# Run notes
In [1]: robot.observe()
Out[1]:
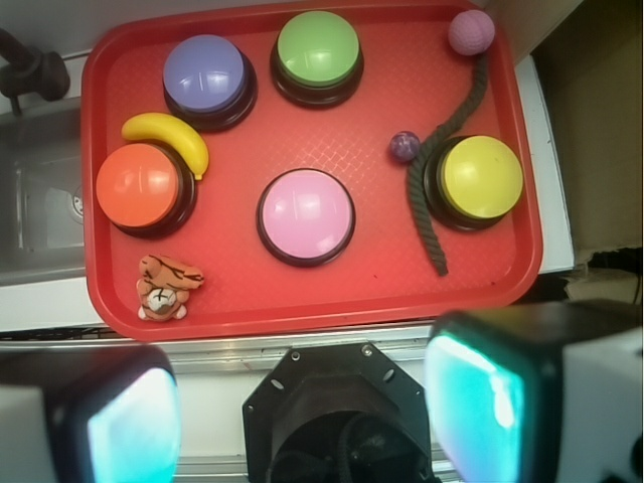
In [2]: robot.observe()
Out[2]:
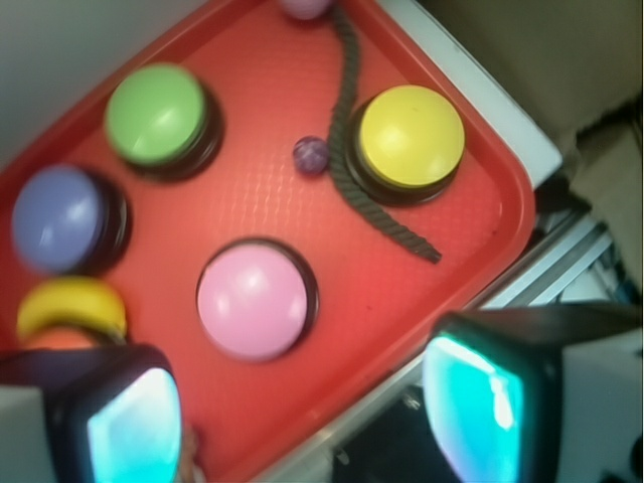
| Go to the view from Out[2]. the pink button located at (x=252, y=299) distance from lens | 215 mm |
